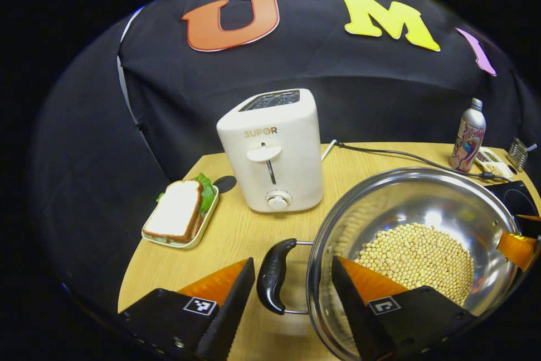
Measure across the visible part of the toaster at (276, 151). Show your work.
Real span ≈ 11.1 cm
Edge pixels: (228, 158), (320, 146)
Span in the image = sqrt((320 - 228)^2 + (158 - 146)^2) = 93 px
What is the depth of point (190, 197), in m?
0.259
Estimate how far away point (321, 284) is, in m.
0.111
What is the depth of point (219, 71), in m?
0.358
